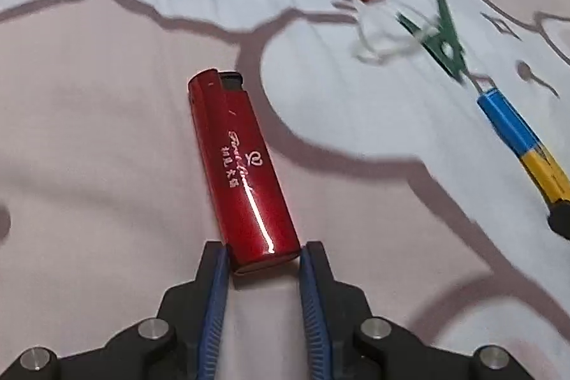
1. Which way, right or left, should the view swing so the shot moves off the red lighter and onto the green clip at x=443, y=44? Return JSON.
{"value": "right"}
2. An arrow in the image starts at the red lighter and ends at the green clip. Ignoring vertical movement, which way does it point, right or left? Return JSON.
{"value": "right"}
3. A laser rangefinder at the camera fires one pulse that strikes both the red lighter and the green clip. Does the reflection off the red lighter come back later? Return JSON.
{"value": "no"}
